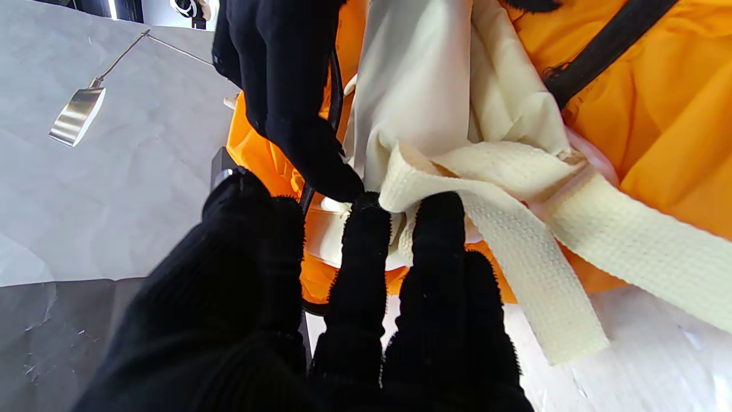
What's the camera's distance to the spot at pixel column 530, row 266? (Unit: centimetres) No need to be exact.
about 11 cm
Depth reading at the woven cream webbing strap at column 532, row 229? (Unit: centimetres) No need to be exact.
about 11 cm
